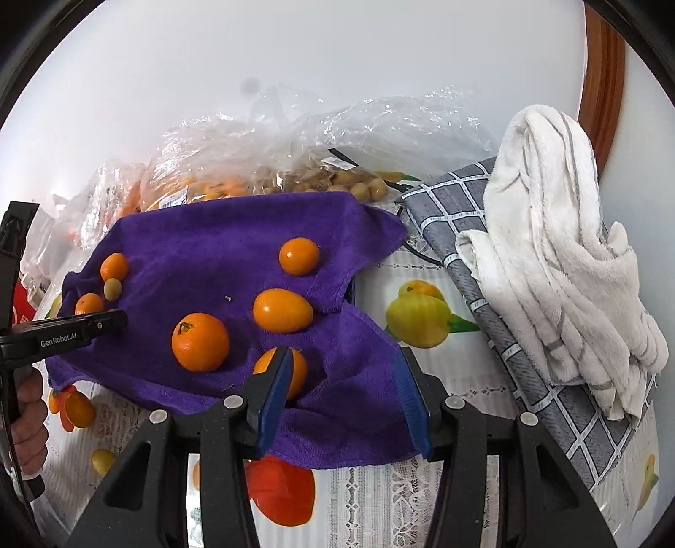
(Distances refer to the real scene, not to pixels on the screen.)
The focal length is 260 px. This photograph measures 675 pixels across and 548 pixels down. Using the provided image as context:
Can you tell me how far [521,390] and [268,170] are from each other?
32.7 cm

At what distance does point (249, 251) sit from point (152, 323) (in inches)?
4.63

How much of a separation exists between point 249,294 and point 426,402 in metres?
0.171

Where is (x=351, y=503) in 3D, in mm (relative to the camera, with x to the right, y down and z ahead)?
(5, 126, 112)

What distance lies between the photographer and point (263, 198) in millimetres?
247

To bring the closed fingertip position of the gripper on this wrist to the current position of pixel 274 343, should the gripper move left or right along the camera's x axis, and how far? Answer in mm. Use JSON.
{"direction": "left", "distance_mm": 50}

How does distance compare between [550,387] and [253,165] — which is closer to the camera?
[550,387]

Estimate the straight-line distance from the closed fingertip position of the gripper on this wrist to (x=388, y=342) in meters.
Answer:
0.028

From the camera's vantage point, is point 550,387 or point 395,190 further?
point 395,190

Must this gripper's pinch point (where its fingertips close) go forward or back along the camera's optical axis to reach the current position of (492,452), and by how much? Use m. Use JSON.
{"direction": "back", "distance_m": 0.068}

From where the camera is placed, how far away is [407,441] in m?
0.127

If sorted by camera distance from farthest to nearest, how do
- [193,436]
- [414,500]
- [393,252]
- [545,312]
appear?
1. [393,252]
2. [545,312]
3. [414,500]
4. [193,436]

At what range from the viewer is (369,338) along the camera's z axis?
0.144 meters

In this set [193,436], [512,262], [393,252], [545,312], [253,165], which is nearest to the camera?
[193,436]

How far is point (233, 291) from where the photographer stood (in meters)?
0.210

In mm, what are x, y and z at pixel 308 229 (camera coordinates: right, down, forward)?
(-33, -56, 248)

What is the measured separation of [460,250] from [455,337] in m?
0.068

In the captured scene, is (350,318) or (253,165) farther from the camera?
(253,165)

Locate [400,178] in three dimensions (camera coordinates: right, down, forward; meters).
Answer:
(0.080, -0.149, 0.329)

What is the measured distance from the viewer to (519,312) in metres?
0.145

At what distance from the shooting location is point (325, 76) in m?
0.252

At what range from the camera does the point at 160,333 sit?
182 mm

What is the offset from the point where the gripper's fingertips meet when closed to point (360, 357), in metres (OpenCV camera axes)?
(0.008, 0.001, 0.007)

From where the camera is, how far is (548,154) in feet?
0.425

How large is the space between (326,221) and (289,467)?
20.7 cm

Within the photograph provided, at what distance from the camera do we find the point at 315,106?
23.8cm

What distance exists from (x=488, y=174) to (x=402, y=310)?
7.23 inches
